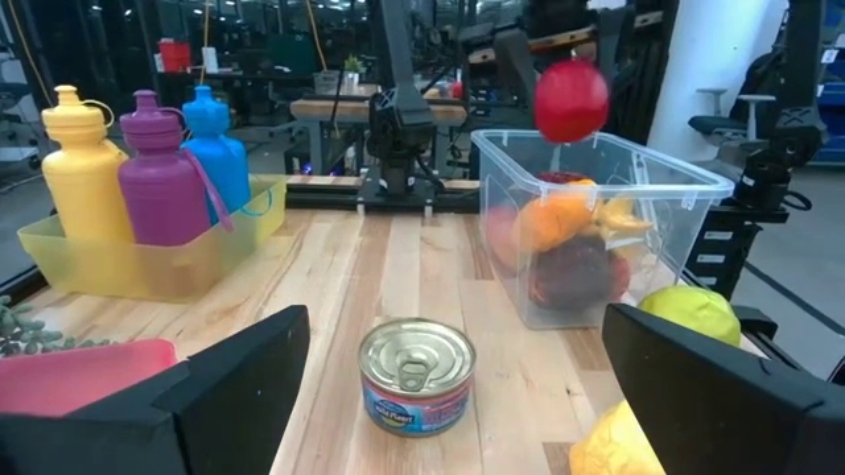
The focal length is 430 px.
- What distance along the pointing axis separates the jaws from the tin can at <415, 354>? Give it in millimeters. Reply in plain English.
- Depth-wise, along the approach, the tin can at <415, 354> lies in front of the fingers by 173 millimeters.
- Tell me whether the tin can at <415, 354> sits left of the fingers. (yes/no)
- yes
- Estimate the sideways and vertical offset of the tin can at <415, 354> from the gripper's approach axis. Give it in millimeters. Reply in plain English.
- To line the gripper up with the tin can at <415, 354> in its own frame, it should move 18 millimeters to the left and 131 millimeters down.
